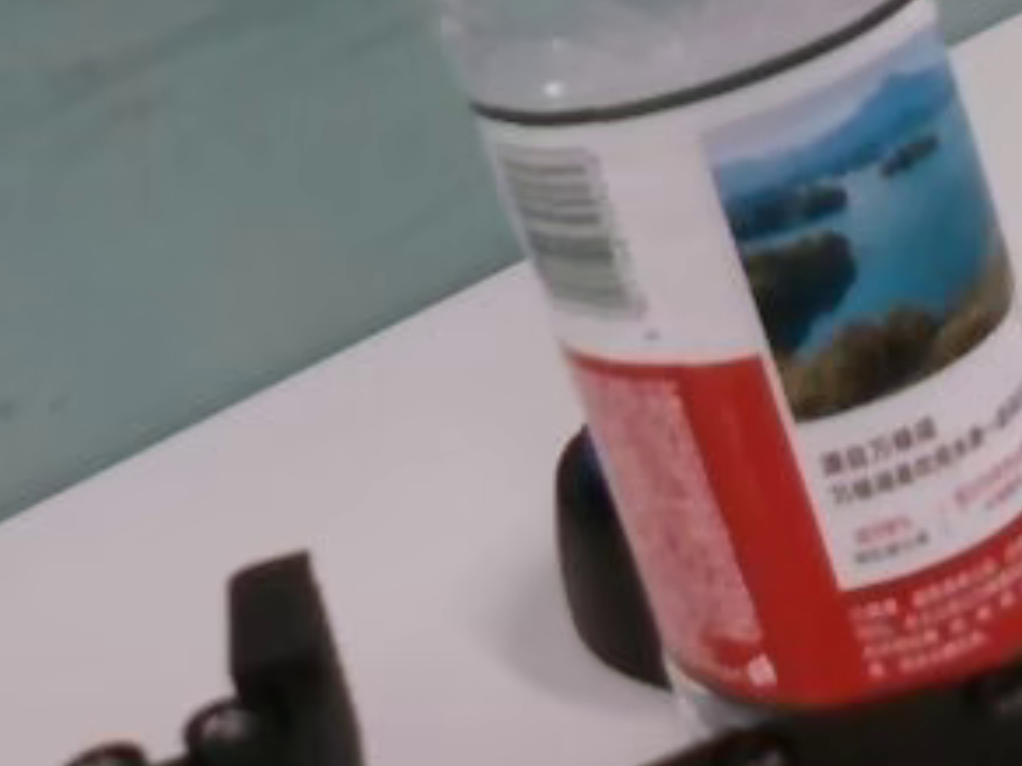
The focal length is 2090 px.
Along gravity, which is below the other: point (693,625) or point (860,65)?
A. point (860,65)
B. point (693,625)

B

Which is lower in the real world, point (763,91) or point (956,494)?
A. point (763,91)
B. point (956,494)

B

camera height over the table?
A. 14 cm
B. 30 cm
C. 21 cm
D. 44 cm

C

